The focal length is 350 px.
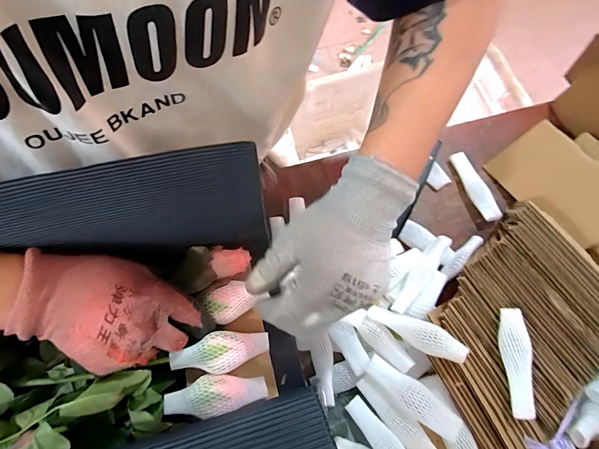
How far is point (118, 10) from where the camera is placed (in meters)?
0.147

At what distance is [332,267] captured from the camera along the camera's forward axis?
0.241 m

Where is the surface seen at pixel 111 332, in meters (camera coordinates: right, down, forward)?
(-0.132, 0.076, 0.237)

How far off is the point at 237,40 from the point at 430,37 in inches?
5.74

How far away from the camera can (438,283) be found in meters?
0.372

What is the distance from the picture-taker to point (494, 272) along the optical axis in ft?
1.208

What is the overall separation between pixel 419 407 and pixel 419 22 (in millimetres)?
319

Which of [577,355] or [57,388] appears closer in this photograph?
[57,388]

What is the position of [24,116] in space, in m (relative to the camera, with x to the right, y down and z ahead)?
(-0.143, -0.056, 0.172)

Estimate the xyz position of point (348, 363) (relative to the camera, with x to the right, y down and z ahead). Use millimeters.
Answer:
(48, 140, 362)

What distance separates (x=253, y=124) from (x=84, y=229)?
15.5cm

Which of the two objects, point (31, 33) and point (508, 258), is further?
point (508, 258)

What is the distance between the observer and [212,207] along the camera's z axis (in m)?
0.303

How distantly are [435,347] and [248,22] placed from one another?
302mm

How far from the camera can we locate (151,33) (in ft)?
0.528

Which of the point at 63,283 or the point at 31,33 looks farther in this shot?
the point at 63,283

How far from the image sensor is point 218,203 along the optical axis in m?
0.303

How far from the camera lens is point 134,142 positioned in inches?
8.57

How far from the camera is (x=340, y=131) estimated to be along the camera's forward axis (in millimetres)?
1310

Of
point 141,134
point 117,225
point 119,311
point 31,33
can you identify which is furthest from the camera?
point 117,225

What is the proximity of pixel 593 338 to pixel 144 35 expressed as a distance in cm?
43.7

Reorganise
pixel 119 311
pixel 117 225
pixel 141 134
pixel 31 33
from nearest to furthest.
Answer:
pixel 31 33 < pixel 141 134 < pixel 119 311 < pixel 117 225

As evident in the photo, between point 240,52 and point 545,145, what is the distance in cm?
40.4
